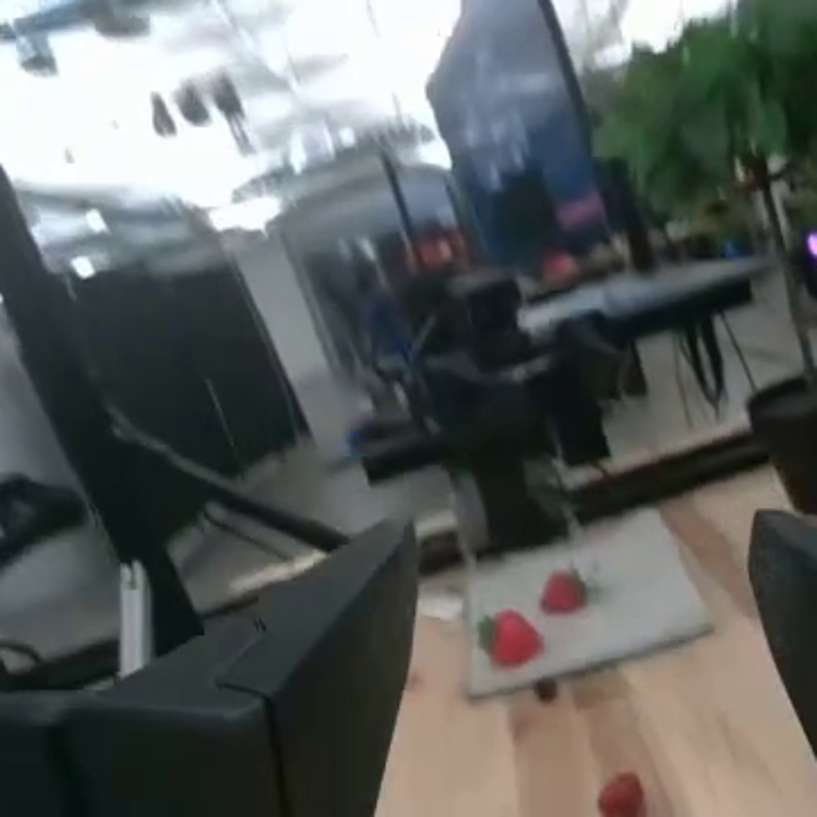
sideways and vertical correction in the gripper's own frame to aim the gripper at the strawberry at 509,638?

Move the gripper 1.4 cm left and 27.7 cm down.

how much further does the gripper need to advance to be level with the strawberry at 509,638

That'd be 33.6 cm.

